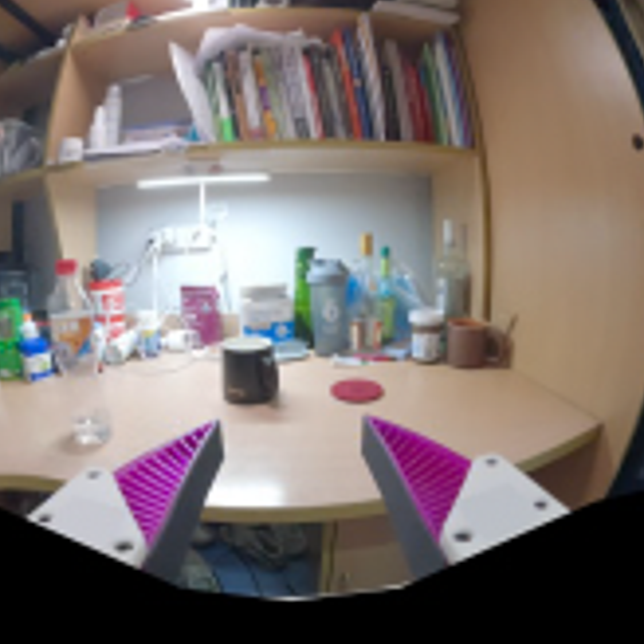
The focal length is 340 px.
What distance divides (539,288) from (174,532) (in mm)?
693

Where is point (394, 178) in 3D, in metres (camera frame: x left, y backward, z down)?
(-0.244, -1.030, -0.458)

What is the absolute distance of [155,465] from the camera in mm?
103

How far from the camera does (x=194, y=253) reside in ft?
3.24

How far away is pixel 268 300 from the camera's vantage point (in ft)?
2.67

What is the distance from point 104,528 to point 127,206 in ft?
3.63

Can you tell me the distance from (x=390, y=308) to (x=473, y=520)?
796 millimetres

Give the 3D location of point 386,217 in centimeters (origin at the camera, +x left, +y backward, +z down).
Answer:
(-21.2, -105.3, -32.9)

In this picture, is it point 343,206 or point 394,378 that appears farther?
point 343,206

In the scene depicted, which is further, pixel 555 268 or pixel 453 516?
pixel 555 268

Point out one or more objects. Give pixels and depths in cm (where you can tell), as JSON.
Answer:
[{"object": "clear bottle", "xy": [72, 320]}, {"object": "small red disc", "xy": [351, 390], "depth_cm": 61.2}, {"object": "dark cup", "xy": [249, 371], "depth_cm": 54.9}, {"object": "lit lamp strip", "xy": [198, 178], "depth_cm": 67.1}, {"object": "light wooden desk", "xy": [284, 433], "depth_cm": 47.0}]

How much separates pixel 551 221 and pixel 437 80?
451mm

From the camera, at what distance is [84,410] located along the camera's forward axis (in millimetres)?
359

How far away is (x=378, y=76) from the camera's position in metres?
0.61

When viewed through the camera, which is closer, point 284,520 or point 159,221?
point 284,520

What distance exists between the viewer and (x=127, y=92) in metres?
0.79

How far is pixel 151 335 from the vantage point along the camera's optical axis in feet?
2.44

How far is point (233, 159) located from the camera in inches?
26.63
